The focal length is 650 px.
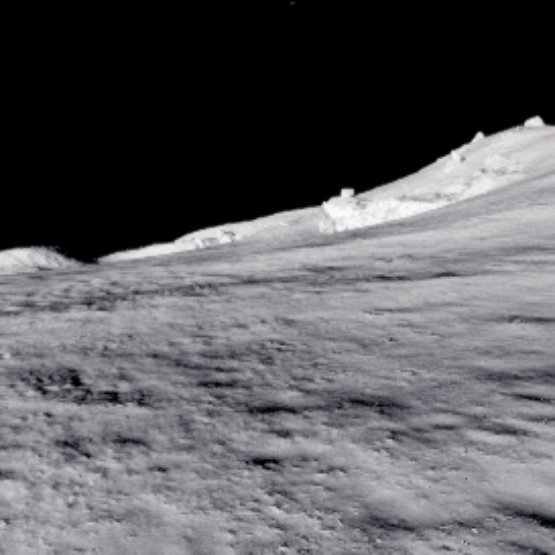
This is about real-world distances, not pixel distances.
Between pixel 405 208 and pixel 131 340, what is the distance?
6701 centimetres

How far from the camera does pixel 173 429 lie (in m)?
10.9

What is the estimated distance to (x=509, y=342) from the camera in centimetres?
1526

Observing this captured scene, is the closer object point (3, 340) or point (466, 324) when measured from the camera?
point (466, 324)

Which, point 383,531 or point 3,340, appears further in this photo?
point 3,340

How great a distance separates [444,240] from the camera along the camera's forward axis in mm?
35947

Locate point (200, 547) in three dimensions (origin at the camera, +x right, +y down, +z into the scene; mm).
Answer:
(-867, 2667, 7360)

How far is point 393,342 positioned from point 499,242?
1813 centimetres

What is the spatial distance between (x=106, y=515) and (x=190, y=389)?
5.11 m

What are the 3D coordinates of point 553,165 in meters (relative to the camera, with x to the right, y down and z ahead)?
(31.90, -13.81, 80.87)

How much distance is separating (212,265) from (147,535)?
1325 inches

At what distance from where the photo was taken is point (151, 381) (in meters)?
14.0

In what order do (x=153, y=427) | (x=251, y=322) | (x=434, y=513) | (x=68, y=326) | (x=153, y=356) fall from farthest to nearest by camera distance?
(x=68, y=326) > (x=251, y=322) > (x=153, y=356) > (x=153, y=427) > (x=434, y=513)

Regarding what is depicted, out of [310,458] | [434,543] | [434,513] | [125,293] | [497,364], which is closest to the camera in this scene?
[434,543]

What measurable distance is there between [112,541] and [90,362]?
900 centimetres

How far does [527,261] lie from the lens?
86.1 feet

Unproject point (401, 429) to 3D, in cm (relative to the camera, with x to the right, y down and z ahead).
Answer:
(169, 207, 1051)

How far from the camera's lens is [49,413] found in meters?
12.2

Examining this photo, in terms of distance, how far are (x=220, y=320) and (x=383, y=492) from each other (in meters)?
12.4

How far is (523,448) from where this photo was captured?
381 inches

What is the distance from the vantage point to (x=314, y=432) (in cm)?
1057

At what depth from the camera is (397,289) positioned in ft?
75.7

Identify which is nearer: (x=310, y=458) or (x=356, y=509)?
(x=356, y=509)
